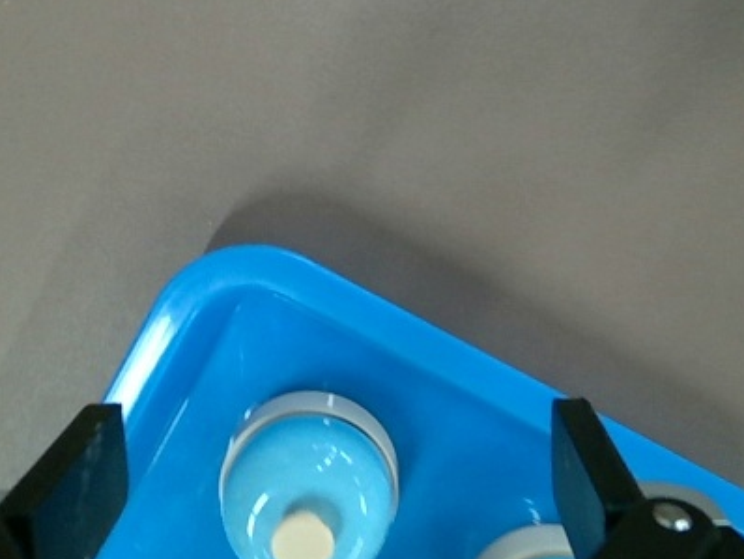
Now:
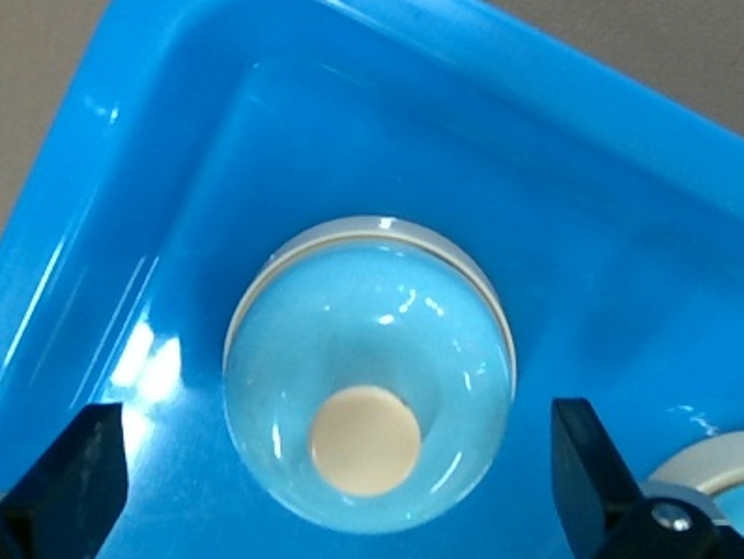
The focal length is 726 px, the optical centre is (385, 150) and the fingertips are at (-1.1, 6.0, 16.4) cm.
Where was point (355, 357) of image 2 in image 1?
[300, 491]
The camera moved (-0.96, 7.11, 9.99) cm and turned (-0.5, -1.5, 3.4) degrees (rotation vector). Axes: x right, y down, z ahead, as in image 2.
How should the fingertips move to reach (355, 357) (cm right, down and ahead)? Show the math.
Same point in image 1: (300, 491)
Lens distortion: small
With the camera's turn undone = (300, 491) rotated by (0.5, 1.5, -3.4) degrees = (340, 486)
Parallax in y = 486 - 357 = 129 px
Pixels from centre = 486 - 150 = 336 px
Depth = (focal length × move down - pixels from centre × move ahead) / parallax = (726 × 7.11 - 336 × 9.99) / 129 = (5161.86 - 3356.64) / 129 = 1805.22 / 129 = 14.0 cm
Right of the camera = (x - centre x) × depth / focal length = (355 - 385) × 14.0 / 726 = -0.6 cm
Down from the camera = (y - centre y) × depth / focal length = (357 - 150) × 14.0 / 726 = 4.0 cm
Offset = (right, down, depth) - fingertips = (-0.6, 4.0, 14.0) - (-1.1, 6.0, 16.4) = (0.5, -2.0, -2.4) cm
If I closed now, would that point be between the fingertips? no
